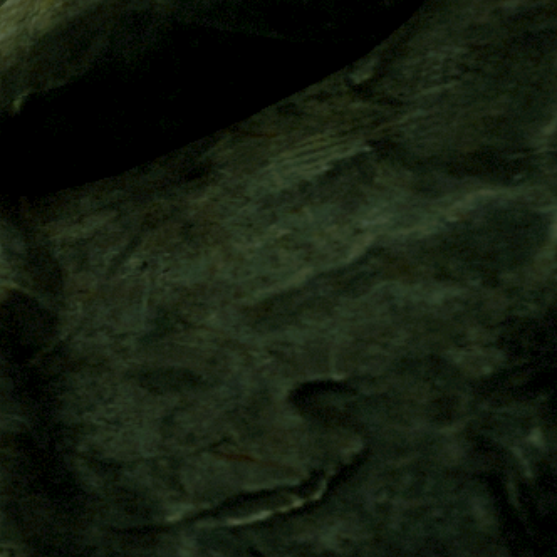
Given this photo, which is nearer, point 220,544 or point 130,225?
point 220,544

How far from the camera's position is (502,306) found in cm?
69

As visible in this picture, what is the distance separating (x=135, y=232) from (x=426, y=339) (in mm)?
467

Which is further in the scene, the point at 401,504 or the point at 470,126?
the point at 470,126

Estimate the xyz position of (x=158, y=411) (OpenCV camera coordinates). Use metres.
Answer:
(-0.17, 0.19, 0.75)

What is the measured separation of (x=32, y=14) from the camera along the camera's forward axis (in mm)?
887

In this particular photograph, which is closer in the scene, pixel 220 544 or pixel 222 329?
pixel 220 544

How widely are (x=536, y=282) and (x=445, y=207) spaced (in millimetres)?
144

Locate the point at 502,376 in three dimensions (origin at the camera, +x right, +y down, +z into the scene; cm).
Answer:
(26, 12, 67)

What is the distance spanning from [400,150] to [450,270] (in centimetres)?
19

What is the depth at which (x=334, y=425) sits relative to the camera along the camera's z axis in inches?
27.1

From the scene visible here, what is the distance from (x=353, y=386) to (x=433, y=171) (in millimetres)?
307

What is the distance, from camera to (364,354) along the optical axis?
2.33ft

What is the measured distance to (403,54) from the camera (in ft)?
2.74

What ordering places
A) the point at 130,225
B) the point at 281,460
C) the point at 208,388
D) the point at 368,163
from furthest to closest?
the point at 130,225, the point at 368,163, the point at 208,388, the point at 281,460

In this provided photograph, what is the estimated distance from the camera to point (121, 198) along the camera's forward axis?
882 mm

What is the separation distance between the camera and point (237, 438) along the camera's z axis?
0.71 metres

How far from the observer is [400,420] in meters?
0.67

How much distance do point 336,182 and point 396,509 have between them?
1.45 ft

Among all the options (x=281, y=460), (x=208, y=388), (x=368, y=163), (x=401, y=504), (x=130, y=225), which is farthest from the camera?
(x=130, y=225)

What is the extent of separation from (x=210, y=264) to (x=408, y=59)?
404mm

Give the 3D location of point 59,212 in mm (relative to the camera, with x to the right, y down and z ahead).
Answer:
(-384, -114, 906)

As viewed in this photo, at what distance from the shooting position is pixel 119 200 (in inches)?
34.7
